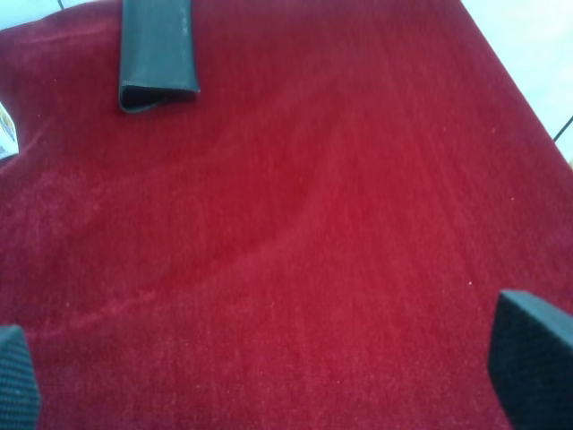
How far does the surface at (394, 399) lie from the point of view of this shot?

34.7 cm

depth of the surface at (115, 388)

35.9 cm

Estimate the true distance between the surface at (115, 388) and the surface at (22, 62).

36.0 cm

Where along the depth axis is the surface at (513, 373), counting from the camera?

11.2 cm

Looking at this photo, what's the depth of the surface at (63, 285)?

40.4 cm

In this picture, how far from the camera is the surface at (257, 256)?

40.9 cm

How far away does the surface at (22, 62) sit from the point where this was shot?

54.7 cm

